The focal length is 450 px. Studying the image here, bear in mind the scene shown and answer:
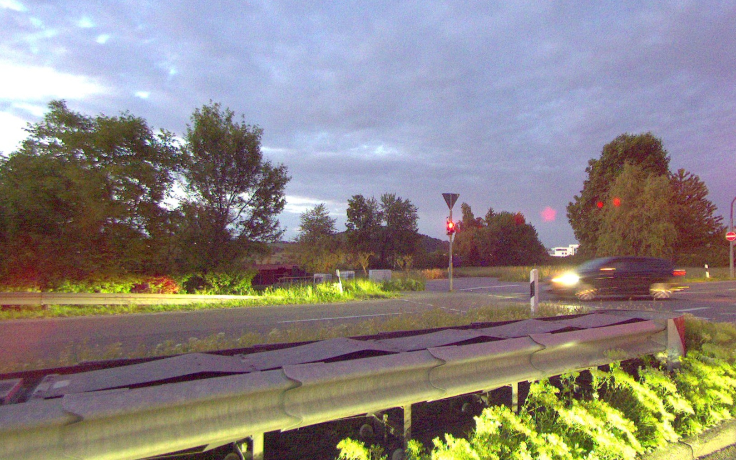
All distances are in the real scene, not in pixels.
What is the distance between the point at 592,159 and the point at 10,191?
40899 mm

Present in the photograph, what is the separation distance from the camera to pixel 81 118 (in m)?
15.3

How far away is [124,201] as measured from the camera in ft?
48.9

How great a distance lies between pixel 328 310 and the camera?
12.6 metres

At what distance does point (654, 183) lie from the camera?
3110cm

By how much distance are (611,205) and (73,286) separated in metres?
34.2

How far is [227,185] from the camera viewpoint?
1689cm

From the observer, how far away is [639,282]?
14.6 m

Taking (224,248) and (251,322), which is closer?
(251,322)

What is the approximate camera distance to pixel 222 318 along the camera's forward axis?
1124 centimetres

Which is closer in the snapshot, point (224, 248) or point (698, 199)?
point (224, 248)

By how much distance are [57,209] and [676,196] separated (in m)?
41.7

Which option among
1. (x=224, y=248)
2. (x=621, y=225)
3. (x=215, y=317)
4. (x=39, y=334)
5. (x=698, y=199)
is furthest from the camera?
(x=698, y=199)

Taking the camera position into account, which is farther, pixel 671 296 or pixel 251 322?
pixel 671 296

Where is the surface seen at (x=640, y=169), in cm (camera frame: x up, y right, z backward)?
(484, 2279, -3626)

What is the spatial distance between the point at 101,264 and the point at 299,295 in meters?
6.91

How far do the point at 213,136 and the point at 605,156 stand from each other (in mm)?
34738

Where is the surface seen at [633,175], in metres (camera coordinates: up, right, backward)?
(3.92, 20.12, -32.84)

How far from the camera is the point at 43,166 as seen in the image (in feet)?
55.3

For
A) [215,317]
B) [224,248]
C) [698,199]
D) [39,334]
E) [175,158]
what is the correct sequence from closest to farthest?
1. [39,334]
2. [215,317]
3. [175,158]
4. [224,248]
5. [698,199]

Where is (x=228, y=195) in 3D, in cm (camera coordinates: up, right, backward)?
(139, -592, -1954)

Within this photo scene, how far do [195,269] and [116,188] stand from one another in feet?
12.3

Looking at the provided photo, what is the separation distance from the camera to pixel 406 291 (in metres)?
19.7
